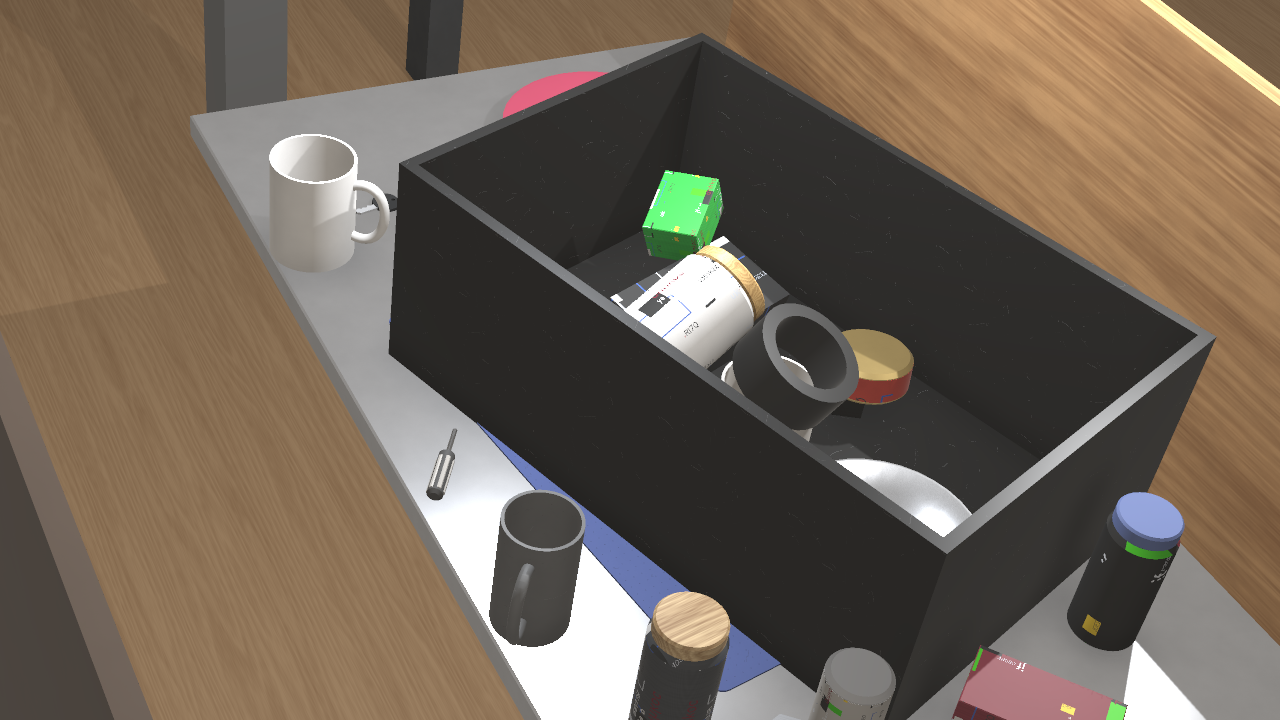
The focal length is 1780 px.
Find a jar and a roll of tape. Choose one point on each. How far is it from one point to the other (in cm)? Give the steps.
Jar: at (1125, 571), depth ≈ 145.9 cm
Roll of tape: at (816, 358), depth ≈ 160.4 cm
Offset across the image ≈ 29.7 cm
Depth offset = 160.4 - 145.9 = 14.5 cm
Distance = sqrt(offset across the image^2 + depth offset^2) = sqrt(29.7^2 + 14.5^2) = 33.1 cm
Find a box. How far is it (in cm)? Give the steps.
Position in the image: (682, 215)
Edges: (667, 258), (698, 176)
Span in the image = sqrt((698 - 667)^2 + (258 - 176)^2) = 88 px
Real span ≈ 8.6 cm
Distance from the camera = focal length * real span / span in the image = 1780 * 8.6 / 88 = 174.0 cm
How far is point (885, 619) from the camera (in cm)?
135.1
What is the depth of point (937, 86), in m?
1.913
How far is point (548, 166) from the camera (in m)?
1.703
